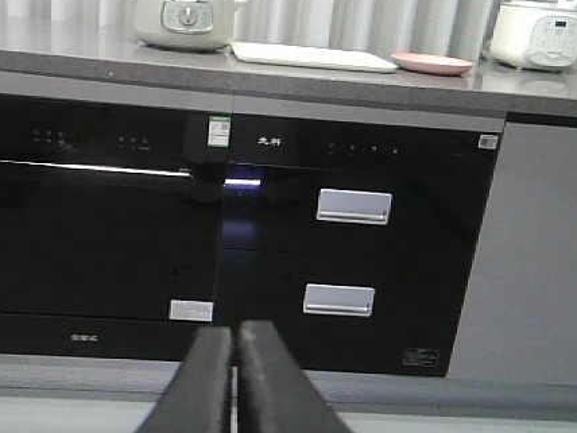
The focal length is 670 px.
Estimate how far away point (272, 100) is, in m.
1.385
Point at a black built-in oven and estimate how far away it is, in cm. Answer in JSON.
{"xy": [115, 225], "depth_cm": 145.9}
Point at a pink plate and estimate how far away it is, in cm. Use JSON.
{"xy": [429, 64], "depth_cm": 154.3}
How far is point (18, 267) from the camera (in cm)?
148.0
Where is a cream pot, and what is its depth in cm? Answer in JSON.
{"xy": [174, 16], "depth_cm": 149.0}
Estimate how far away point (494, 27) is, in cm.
200.0
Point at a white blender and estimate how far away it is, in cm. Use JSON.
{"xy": [539, 19], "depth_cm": 175.7}
